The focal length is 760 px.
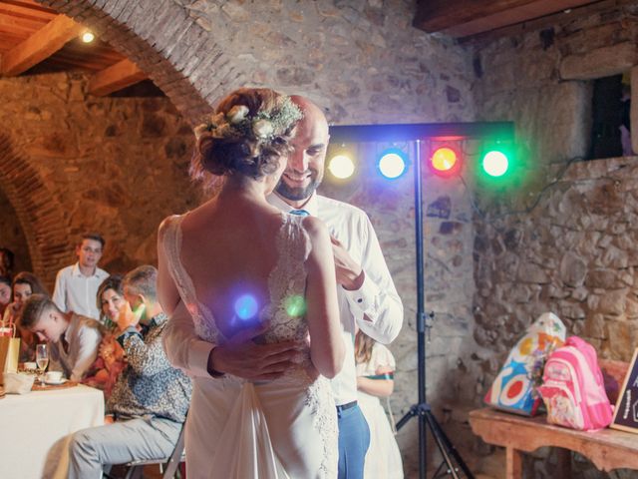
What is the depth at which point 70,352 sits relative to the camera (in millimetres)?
4301

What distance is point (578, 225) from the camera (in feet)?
14.9

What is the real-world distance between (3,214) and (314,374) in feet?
30.2

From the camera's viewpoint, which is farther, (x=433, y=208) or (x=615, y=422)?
(x=433, y=208)

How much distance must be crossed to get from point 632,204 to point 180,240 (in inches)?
131

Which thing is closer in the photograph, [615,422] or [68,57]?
[615,422]

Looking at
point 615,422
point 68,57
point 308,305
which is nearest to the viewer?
point 308,305

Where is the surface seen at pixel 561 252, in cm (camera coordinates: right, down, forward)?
(149, 8, 464)

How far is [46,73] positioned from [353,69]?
3.74m

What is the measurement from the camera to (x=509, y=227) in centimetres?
496

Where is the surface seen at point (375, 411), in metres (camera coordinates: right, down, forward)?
(0.26, 0.80, 3.53)

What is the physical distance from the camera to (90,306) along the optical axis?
6.12m

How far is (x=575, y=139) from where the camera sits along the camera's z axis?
4.57 m

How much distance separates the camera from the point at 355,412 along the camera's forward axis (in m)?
2.03

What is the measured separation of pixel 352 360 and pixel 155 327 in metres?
1.79

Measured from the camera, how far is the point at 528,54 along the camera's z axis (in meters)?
4.84

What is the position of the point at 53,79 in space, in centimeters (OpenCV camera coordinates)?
(-250, -151, 714)

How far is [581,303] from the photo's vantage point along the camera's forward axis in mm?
4547

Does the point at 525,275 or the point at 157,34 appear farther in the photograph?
the point at 525,275

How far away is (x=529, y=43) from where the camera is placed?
4832mm

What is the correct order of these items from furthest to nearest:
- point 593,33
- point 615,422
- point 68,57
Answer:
point 68,57, point 593,33, point 615,422

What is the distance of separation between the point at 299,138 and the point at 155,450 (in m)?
2.22

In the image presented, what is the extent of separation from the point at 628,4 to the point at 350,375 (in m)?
3.22
